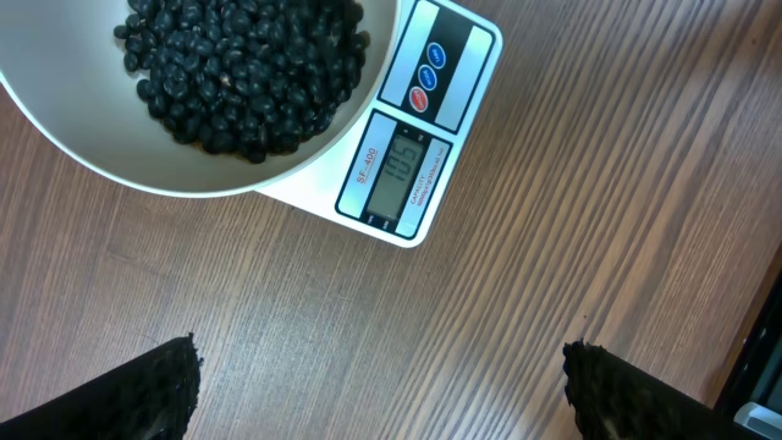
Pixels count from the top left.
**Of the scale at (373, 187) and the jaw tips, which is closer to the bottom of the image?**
The jaw tips

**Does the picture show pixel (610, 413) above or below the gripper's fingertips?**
Below

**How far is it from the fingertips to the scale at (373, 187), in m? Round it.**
0.17 meters

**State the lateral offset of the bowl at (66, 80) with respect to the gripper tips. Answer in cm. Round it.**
Left: 15 centimeters

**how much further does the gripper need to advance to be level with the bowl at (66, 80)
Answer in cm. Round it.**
12 centimeters

